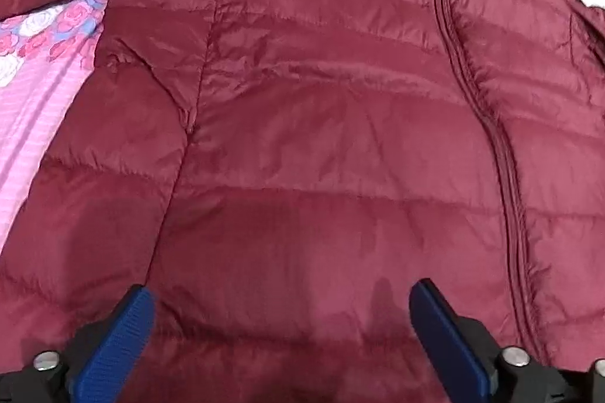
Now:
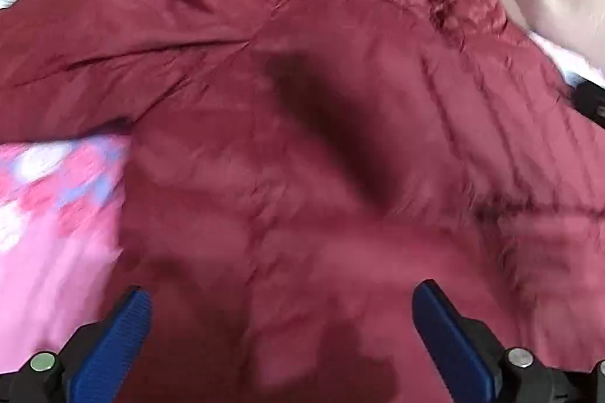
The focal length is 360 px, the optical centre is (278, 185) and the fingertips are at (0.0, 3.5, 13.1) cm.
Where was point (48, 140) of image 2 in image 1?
[43, 6]
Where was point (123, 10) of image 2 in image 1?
out of view
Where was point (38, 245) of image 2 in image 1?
[29, 75]
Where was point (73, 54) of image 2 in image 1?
out of view
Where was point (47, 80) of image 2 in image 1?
out of view
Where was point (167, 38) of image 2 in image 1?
out of view
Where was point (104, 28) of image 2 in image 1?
out of view
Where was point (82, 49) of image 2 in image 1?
out of view
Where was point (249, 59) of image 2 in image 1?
out of view
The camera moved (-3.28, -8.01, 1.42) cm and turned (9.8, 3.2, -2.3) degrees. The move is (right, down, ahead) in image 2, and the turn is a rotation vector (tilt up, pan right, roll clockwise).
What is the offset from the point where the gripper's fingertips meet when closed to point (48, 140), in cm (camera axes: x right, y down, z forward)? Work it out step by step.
In image 1: (43, 6)
Lens distortion: too large to triangulate
Depth: about 20.5 cm
Right of the camera: about -15.5 cm
Down from the camera: about -3.1 cm
From the fingertips = (right, down, depth) - fingertips = (-15.5, -3.1, 20.5) - (0.0, 3.5, 13.1) = (-15.5, -6.6, 7.4) cm
Between the fingers? no
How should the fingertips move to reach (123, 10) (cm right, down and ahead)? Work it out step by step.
In image 1: out of view, so can't triangulate
Depth: about 22.9 cm
Right of the camera: about -11.7 cm
Down from the camera: about -13.2 cm
From the fingertips = (right, down, depth) - fingertips = (-11.7, -13.2, 22.9) - (0.0, 3.5, 13.1) = (-11.7, -16.7, 9.8) cm
Between the fingers? no
